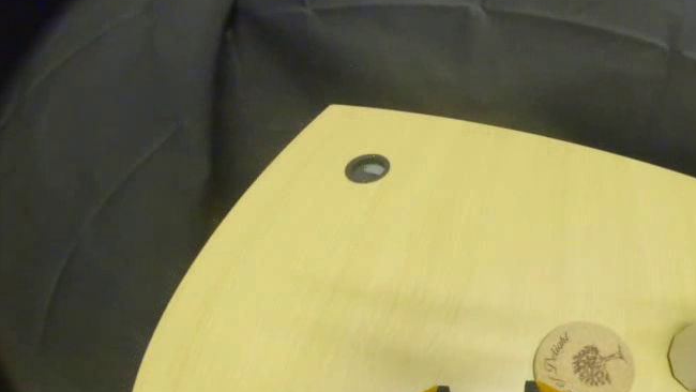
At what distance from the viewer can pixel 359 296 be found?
268 millimetres

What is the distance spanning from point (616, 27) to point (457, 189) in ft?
1.29

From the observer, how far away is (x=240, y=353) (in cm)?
24.6

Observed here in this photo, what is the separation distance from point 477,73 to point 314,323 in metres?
0.50

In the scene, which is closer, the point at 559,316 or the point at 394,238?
the point at 559,316

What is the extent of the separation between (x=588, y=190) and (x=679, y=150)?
1.013ft

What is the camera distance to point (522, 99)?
50.6 centimetres

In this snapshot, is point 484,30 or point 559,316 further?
point 484,30

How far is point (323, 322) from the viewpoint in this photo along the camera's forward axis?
0.26 metres

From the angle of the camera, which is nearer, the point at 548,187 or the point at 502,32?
the point at 548,187

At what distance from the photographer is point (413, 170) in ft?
1.21

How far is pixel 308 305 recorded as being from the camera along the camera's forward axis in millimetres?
269

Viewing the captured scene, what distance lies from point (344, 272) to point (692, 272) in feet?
1.17

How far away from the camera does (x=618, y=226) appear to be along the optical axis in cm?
26.5

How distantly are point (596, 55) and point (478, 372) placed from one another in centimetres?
52.6

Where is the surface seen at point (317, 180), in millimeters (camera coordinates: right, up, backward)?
(-34, 20, -380)

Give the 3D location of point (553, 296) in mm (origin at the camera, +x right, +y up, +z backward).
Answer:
(163, -93, -230)

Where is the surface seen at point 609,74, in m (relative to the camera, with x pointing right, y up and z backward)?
(0.378, 0.240, -0.392)

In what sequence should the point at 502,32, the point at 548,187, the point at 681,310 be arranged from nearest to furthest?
the point at 681,310, the point at 548,187, the point at 502,32

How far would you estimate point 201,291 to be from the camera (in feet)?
0.97

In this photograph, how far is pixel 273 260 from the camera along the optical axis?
30.7 cm

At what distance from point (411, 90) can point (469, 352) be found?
1.739 ft

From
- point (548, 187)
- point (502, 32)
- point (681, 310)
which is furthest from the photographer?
point (502, 32)
